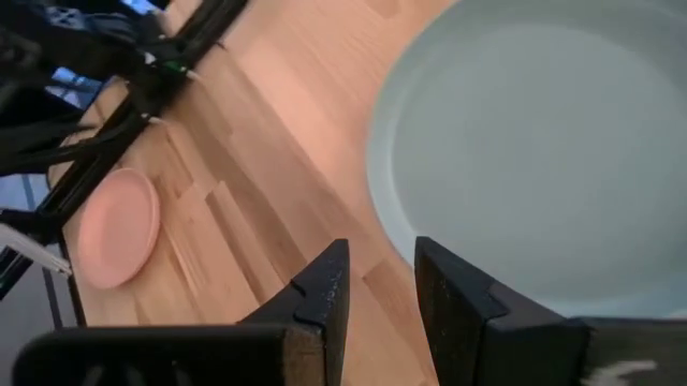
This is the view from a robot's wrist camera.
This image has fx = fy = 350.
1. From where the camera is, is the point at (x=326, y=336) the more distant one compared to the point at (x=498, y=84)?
Nope
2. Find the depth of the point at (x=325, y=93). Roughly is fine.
The range from the camera to the point at (x=325, y=93) is 28 cm.
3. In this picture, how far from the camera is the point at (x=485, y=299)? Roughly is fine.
The range from the camera to the point at (x=485, y=299) is 7 cm.
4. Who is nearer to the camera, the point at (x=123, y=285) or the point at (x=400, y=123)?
Between the point at (x=123, y=285) and the point at (x=400, y=123), the one that comes first in depth is the point at (x=400, y=123).
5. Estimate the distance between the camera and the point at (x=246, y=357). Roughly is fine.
The estimated depth of the point at (x=246, y=357) from the camera is 4 cm.
